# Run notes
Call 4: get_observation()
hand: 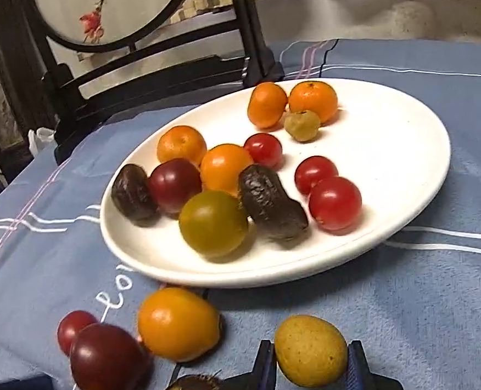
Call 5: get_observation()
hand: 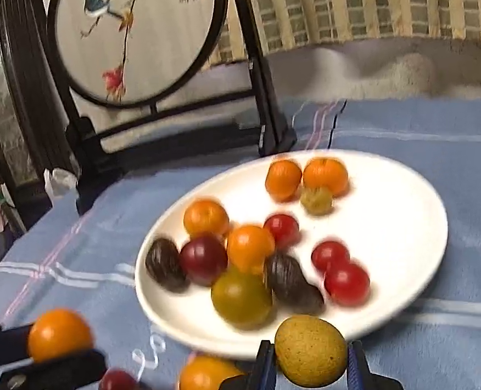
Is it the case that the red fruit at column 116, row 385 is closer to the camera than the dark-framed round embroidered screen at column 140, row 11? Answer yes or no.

yes

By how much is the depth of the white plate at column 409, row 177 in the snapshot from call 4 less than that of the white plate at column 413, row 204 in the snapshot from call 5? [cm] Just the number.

5.8

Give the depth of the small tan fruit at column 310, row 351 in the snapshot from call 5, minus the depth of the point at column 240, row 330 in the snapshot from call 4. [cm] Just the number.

-6.2

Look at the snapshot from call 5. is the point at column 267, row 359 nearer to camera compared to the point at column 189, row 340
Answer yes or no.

yes

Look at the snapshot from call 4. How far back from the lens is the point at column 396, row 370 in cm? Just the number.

11.9

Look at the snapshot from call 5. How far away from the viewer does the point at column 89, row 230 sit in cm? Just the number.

45.6

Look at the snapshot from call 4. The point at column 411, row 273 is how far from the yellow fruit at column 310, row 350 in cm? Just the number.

8.7

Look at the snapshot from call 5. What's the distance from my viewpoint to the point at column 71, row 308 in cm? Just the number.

31.5

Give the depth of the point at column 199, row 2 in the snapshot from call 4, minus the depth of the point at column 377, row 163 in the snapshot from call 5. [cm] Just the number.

54.7

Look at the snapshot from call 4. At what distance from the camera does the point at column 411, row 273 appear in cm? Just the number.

15.5

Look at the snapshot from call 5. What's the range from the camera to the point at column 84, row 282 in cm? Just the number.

35.0

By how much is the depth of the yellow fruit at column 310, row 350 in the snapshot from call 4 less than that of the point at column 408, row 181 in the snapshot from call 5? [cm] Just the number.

17.9

